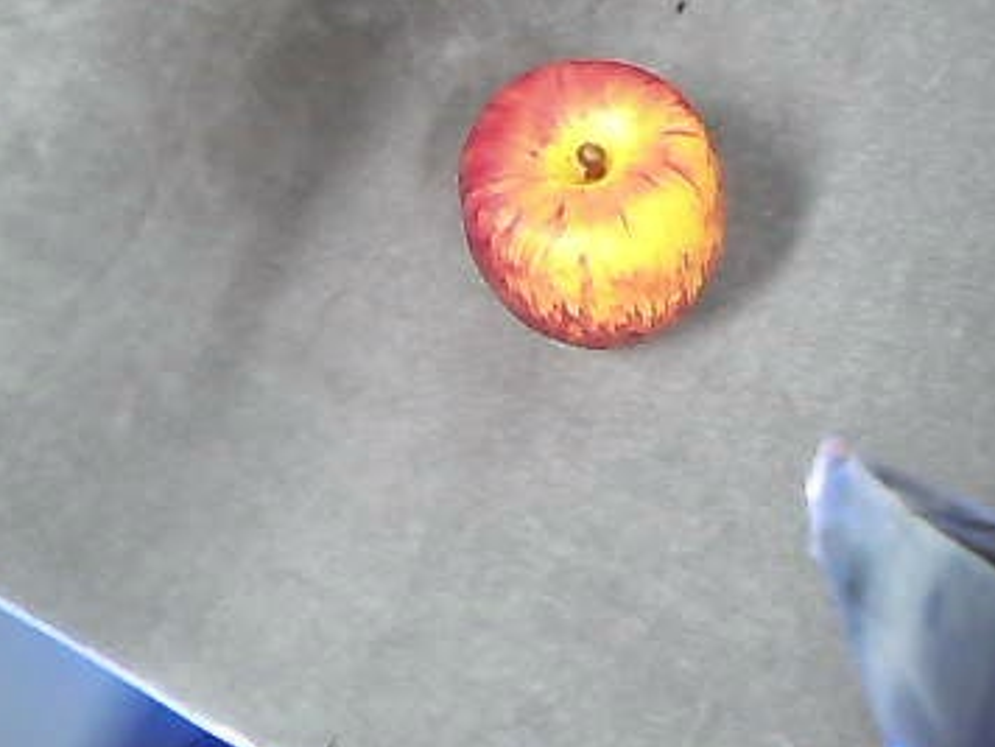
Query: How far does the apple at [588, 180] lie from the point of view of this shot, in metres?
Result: 0.319 metres
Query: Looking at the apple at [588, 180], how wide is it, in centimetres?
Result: 6.4 centimetres
